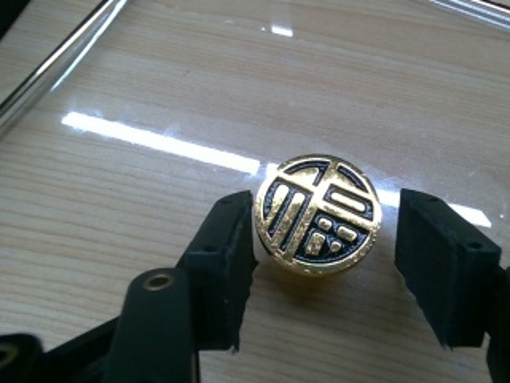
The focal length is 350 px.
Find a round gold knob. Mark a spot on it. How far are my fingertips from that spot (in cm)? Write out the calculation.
Where the fingertips would meet: pixel (323, 211), depth ≈ 11.2 cm
Round gold knob: pixel (316, 205), depth ≈ 9.4 cm
Forward = object depth - fingertip depth = 9.4 - 11.2 = -1.8 cm
Right of the fingertips ≈ -0.3 cm
Down from the fingertips ≈ -0.3 cm
Distance = √(forward² + right² + down²) = √((-1.8)² + (-0.3)² + (-0.3)²) = 1.8 cm
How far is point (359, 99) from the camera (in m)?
0.137
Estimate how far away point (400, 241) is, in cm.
9.6
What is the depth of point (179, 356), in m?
0.047
